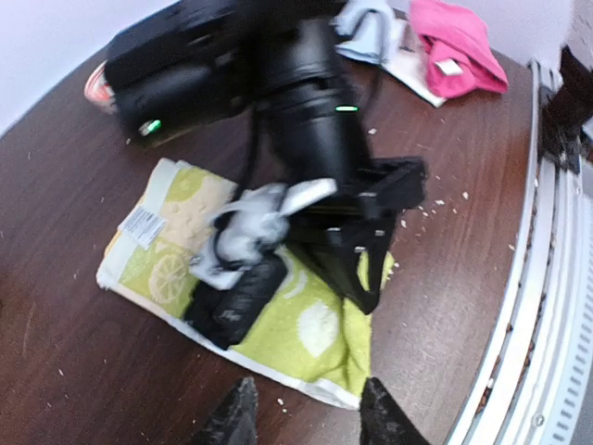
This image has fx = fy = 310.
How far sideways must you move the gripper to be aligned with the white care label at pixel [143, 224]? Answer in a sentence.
Compared with the fingertips, the white care label at pixel [143, 224] sits off to the side by 5.5 in to the left.
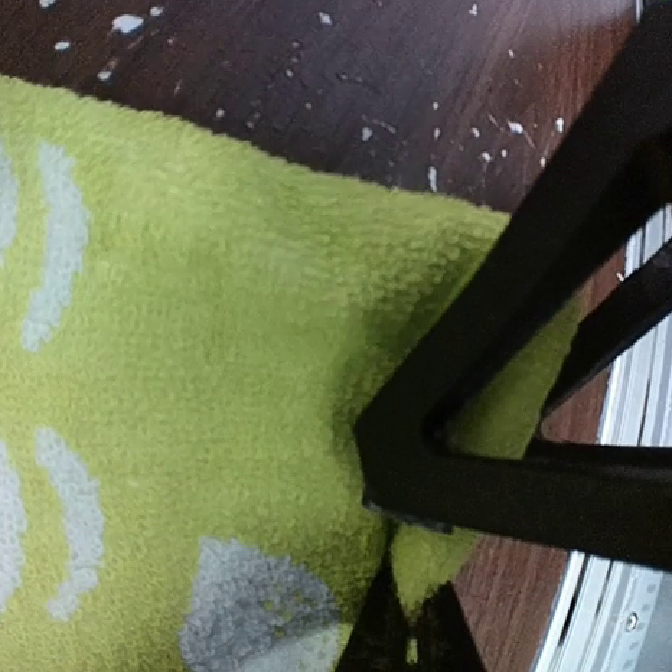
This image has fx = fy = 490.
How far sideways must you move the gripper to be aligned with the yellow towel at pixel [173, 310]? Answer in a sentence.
Compared with the fingertips, the yellow towel at pixel [173, 310] sits off to the side by 1.3 in to the left.
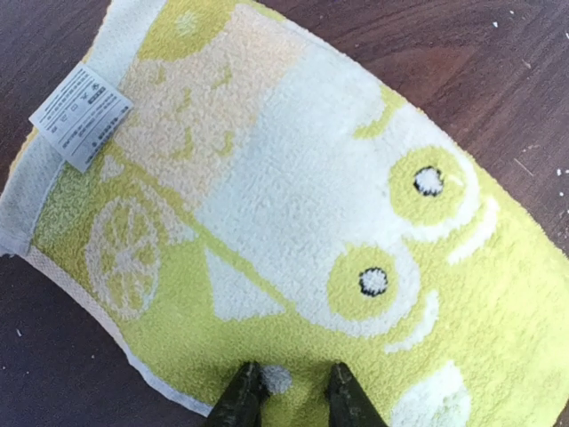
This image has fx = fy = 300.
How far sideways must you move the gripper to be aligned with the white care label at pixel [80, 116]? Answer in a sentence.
Compared with the fingertips, the white care label at pixel [80, 116] sits off to the side by 3.0 in to the left.
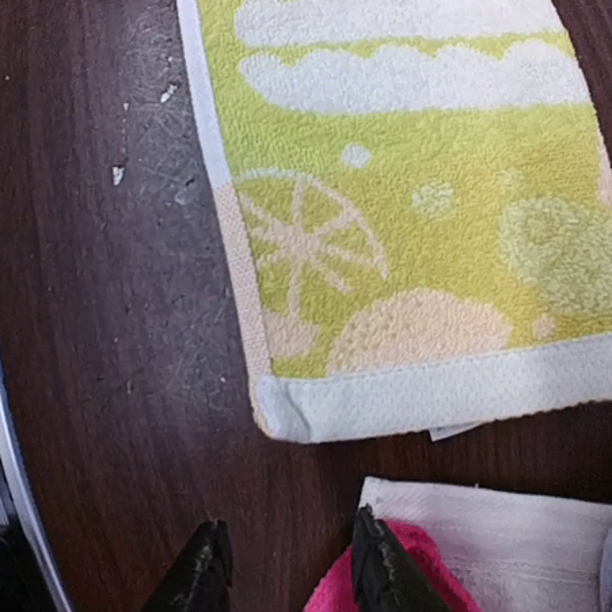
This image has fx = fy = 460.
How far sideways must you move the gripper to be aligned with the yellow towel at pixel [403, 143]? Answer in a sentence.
Compared with the fingertips, the yellow towel at pixel [403, 143] sits off to the side by 1.4 in to the right.
